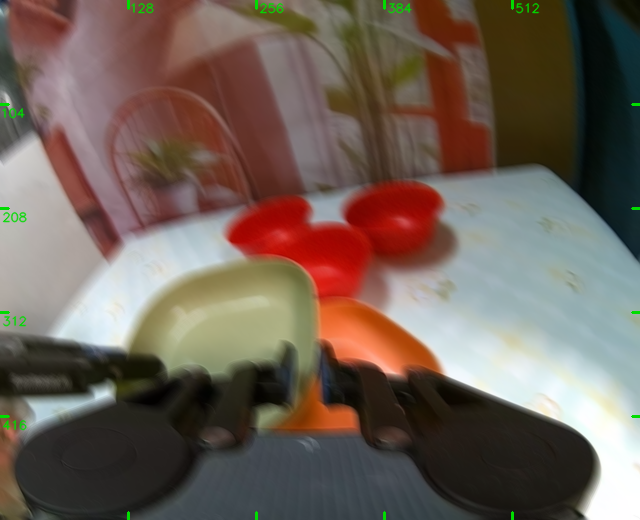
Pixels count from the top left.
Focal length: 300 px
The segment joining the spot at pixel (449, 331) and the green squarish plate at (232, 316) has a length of 0.178 m.
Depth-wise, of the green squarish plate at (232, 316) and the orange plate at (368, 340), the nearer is the green squarish plate.
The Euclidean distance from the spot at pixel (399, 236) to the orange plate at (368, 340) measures 0.117 m.
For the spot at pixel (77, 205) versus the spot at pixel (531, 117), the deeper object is the spot at pixel (77, 205).
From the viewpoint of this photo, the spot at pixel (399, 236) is 0.291 m away.
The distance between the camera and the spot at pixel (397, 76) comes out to 0.405 m.
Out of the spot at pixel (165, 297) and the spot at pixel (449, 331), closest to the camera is the spot at pixel (165, 297).
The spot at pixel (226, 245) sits 0.470 m from the camera.
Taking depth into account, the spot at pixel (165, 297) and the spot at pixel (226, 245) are 0.282 m apart.
